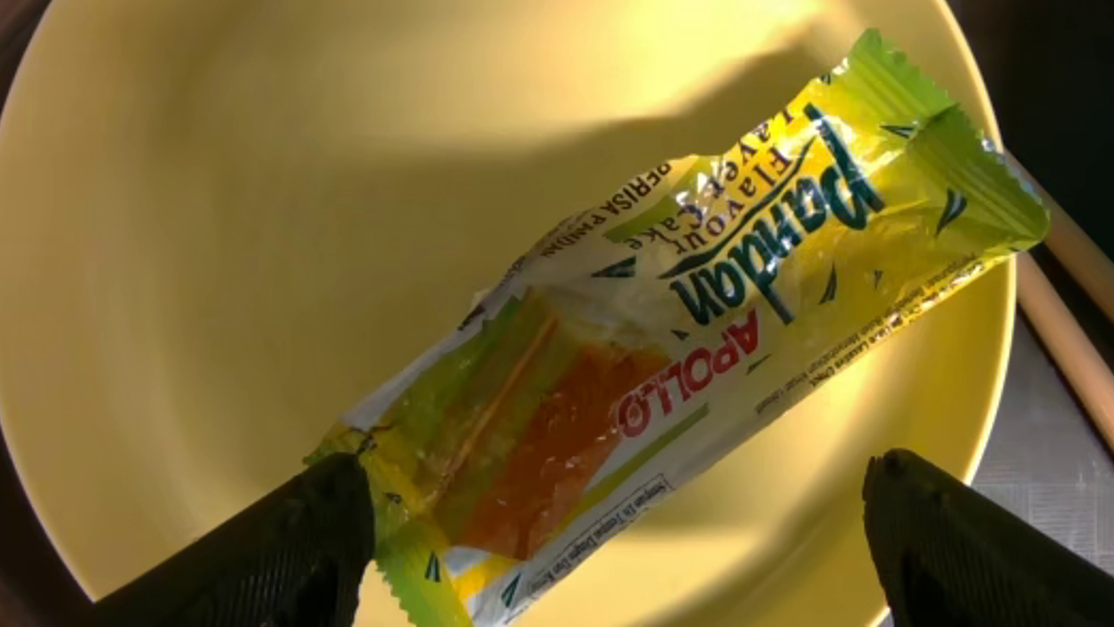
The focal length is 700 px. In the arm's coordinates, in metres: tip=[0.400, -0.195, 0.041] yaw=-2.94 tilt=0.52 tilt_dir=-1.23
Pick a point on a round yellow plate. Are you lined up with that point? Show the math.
Round yellow plate: at (374, 52)
Spot straight below the gripper: (613, 469)
Offset right in the picture ≈ -0.053 m
Offset up in the picture ≈ 0.076 m
Picture right, in the arm's axes = (cos(yaw), sin(yaw)) = (cos(-2.94), sin(-2.94)) = (-0.980, -0.200)
Picture up, in the arm's axes = (-sin(yaw), cos(yaw)) = (0.200, -0.980)
Move = offset right × picture right + offset up × picture up = -0.053 × (-0.980, -0.200) + 0.076 × (0.200, -0.980) = (0.067, -0.064) m
New position = tip + move = (0.400, -0.195) + (0.067, -0.064) = (0.467, -0.259) m
Length of the move = √(0.067² + (-0.064)²) = 0.093 m
Lined up (within 0.02 m)? 0.093 ≥ 0.02, so no
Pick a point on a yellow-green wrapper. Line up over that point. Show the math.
Yellow-green wrapper: at (724, 282)
Spot straight below the gripper: (613, 469)
Offset right in the picture ≈ 0.017 m
Offset up in the picture ≈ 0.029 m
Picture right, in the arm's axes = (cos(yaw), sin(yaw)) = (cos(-2.94), sin(-2.94)) = (-0.980, -0.200)
Picture up, in the arm's axes = (-sin(yaw), cos(yaw)) = (0.200, -0.980)
Move = offset right × picture right + offset up × picture up = 0.017 × (-0.980, -0.200) + 0.029 × (0.200, -0.980) = (-0.011, -0.032) m
New position = tip + move = (0.400, -0.195) + (-0.011, -0.032) = (0.389, -0.227) m
Length of the move = √((-0.011)² + (-0.032)²) = 0.034 m
Lined up already (within 0.02 m)? 0.034 ≥ 0.02, so no
